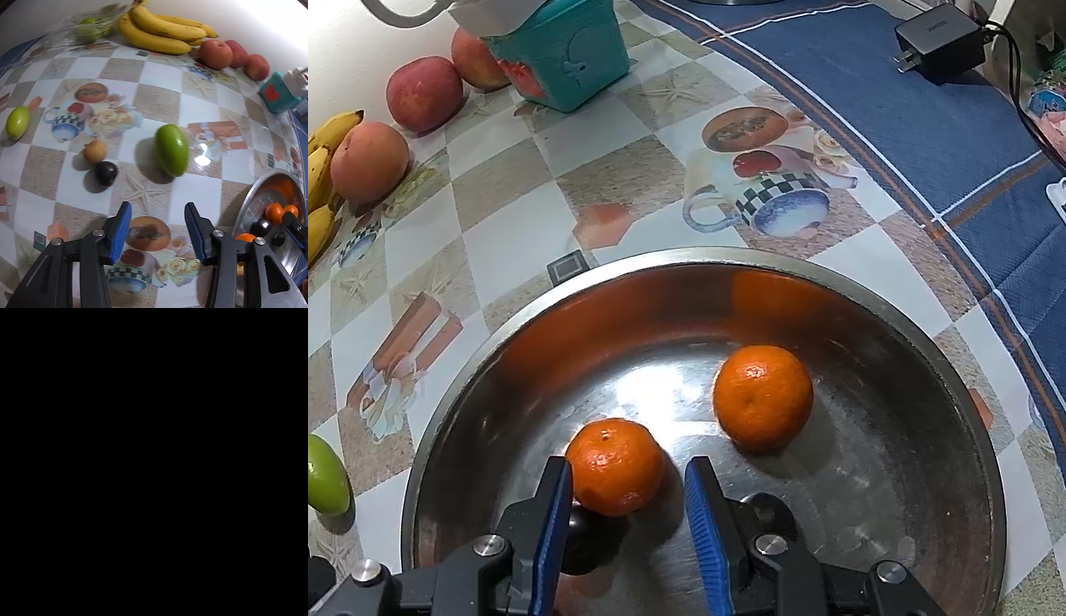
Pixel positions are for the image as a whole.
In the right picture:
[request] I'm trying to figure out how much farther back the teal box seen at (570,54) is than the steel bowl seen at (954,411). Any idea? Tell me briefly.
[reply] About 10.8cm.
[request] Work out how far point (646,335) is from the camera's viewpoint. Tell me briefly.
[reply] Around 17.1cm.
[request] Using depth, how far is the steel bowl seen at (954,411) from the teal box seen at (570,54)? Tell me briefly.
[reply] 28.4cm or so.
